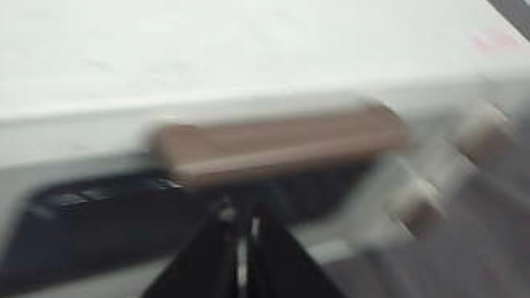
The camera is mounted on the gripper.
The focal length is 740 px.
Along the gripper's pointing direction, the handle seen at (x=210, y=155) lies ahead of the fingertips by 15.0 cm.
The side of the gripper that the handle seen at (x=210, y=155) is on is the left.
